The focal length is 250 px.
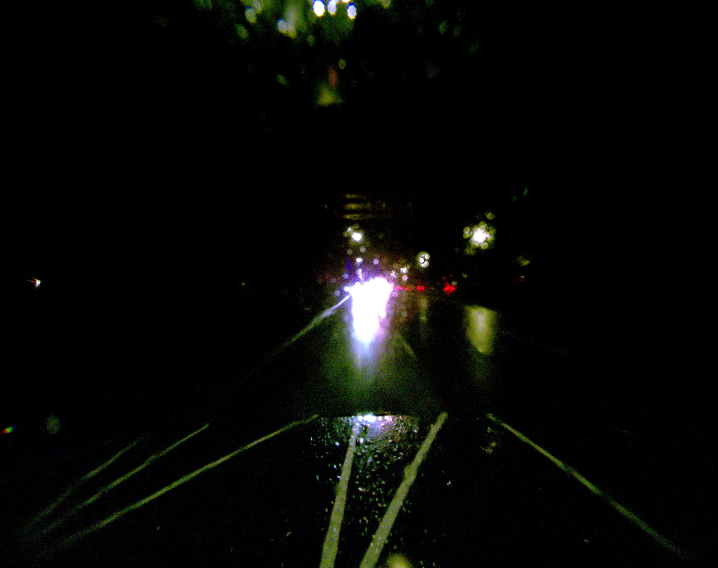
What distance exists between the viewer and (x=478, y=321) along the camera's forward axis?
10.3 meters

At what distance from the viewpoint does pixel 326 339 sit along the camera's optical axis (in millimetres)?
7729

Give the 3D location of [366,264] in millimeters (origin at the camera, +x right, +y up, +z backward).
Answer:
(1272, 5188, -57652)

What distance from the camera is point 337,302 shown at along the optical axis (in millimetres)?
21703

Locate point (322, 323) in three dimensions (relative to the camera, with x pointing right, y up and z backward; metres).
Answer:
(-1.69, -1.64, -11.34)

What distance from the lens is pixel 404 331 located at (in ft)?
29.3

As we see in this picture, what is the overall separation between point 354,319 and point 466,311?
6597 mm

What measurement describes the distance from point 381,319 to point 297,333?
5.08 meters

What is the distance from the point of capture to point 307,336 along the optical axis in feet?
27.6

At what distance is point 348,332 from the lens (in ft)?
28.7

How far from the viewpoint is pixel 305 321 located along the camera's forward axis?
33.1ft

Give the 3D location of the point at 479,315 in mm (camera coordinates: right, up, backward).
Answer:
(5733, -1379, -12142)

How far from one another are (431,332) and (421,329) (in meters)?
0.63

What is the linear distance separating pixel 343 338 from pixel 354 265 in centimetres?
5177

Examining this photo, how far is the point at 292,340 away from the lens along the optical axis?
23.0ft

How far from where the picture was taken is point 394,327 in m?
9.73
